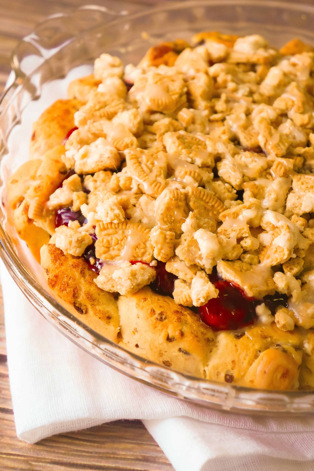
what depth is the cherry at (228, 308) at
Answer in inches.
It's 11.0 in away.
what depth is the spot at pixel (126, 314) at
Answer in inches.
It's 11.5 in away.
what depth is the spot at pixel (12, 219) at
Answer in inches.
It's 13.0 in away.
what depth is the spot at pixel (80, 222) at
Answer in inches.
It's 12.1 in away.
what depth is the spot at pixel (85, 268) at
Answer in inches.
It's 11.8 in away.
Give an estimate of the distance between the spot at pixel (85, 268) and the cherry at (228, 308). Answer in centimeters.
I get 6.8 cm.
